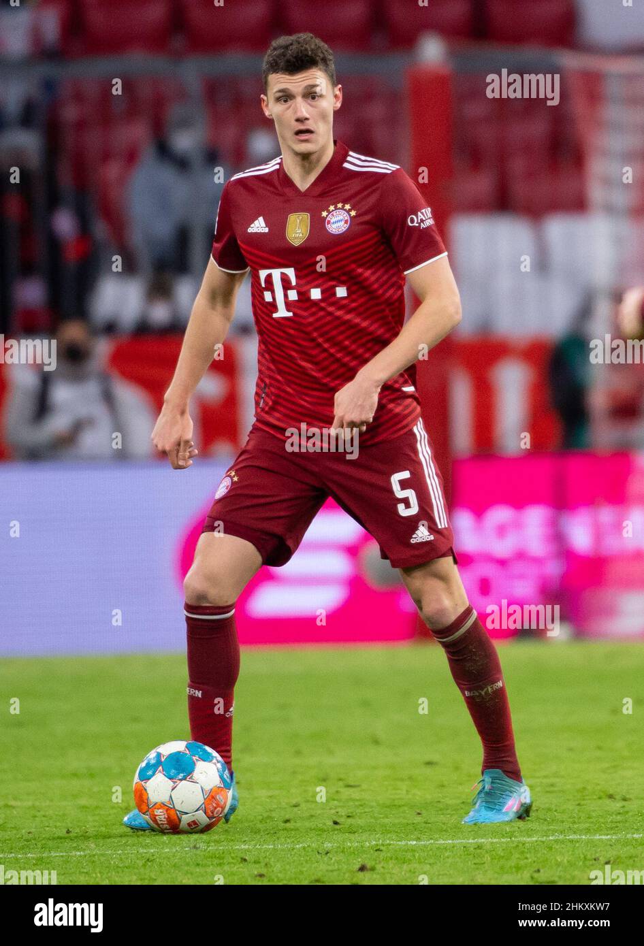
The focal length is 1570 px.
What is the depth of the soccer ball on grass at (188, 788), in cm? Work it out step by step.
Opposite edges: (132, 788), (232, 788)
Real size ≈ 29.5 cm
Apparent size = 232 − 132 = 100 px
Depth = focal length × real size ÷ apparent size = 1570 × 29.5 ÷ 100 = 463.1 cm
